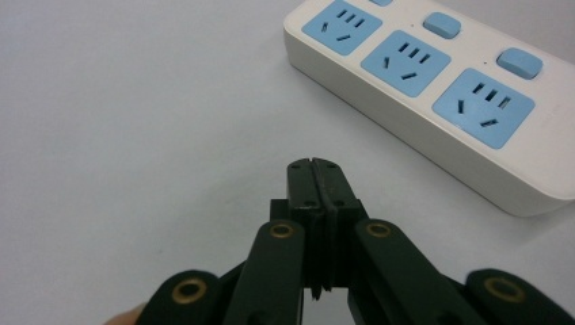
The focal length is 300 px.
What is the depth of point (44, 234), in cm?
16.4
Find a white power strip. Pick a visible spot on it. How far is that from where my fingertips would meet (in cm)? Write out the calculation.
Where the fingertips would meet: at (312, 182), depth ≈ 11.4 cm
White power strip: at (465, 91), depth ≈ 14.1 cm
Forward = object depth - fingertip depth = 14.1 - 11.4 = 2.7 cm
Right of the fingertips ≈ 7.6 cm
Down from the fingertips ≈ -4.2 cm
Straight-line distance = sqrt(forward^2 + right^2 + down^2) = sqrt(2.7^2 + 7.6^2 + (-4.2)^2) = 9.1 cm
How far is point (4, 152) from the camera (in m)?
0.191
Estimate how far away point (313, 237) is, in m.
0.081
